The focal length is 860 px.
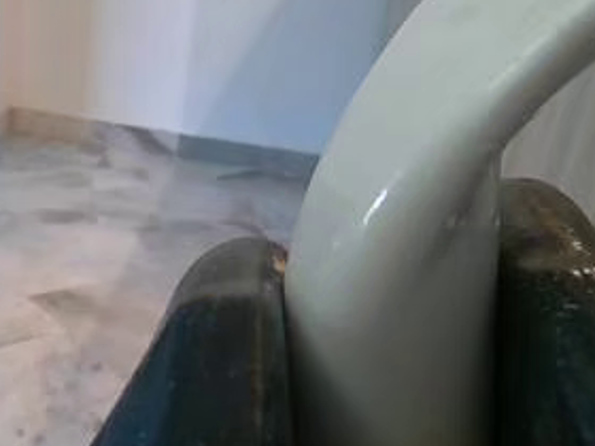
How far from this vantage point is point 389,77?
0.254ft

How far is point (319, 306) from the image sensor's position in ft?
0.237

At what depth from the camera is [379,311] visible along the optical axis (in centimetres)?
7.0

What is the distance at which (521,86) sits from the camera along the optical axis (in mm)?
67

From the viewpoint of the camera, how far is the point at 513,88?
0.220 ft

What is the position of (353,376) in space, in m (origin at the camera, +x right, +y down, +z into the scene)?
(0.005, 0.013, 0.073)

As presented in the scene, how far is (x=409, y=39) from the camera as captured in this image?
0.079 meters

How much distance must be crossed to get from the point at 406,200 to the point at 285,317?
15mm

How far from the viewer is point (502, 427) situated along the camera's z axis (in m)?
0.075

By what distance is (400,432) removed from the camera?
7.5 cm

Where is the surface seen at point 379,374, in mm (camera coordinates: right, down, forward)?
(7, 13, 72)

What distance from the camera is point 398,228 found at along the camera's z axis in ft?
0.225

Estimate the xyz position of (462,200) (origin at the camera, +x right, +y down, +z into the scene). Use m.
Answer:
(0.013, -0.002, 0.069)
